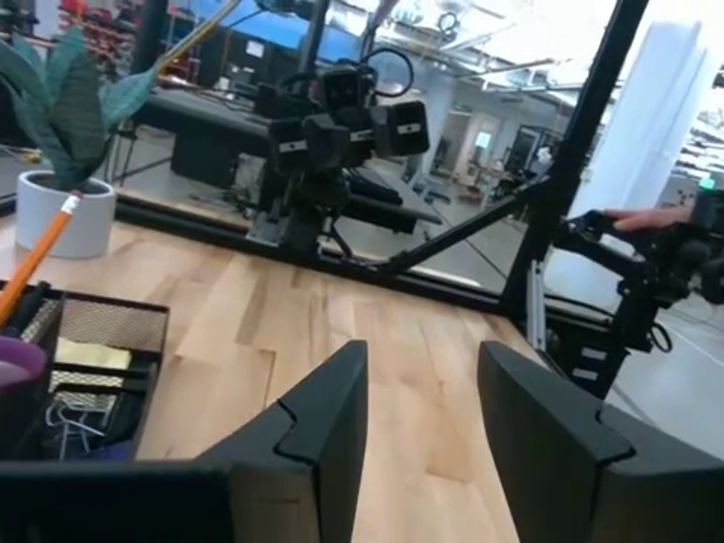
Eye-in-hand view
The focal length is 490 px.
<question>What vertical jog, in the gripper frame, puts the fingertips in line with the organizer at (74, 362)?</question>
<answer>Move 13.5 centimetres down.</answer>
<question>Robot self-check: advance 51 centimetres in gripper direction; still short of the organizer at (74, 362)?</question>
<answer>no</answer>
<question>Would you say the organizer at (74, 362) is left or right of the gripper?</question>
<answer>Left, that's it.</answer>
